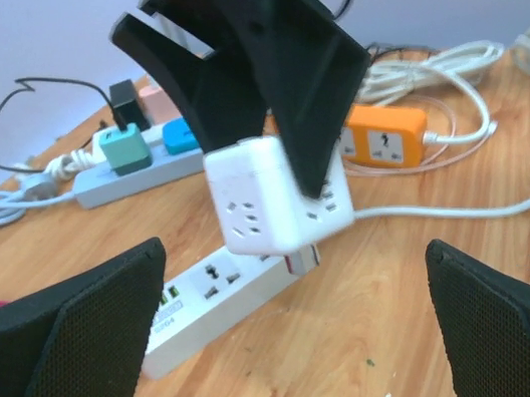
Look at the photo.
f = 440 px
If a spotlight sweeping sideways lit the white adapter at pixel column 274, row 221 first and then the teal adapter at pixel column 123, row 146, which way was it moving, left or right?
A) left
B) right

A

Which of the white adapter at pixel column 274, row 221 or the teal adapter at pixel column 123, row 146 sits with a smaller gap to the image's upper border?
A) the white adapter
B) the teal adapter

B

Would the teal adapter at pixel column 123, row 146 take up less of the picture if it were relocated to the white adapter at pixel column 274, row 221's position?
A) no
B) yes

A

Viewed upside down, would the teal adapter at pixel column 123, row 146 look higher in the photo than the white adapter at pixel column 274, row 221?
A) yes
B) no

B

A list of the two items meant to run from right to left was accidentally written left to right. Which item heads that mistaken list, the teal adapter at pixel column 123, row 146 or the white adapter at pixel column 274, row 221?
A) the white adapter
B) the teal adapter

B

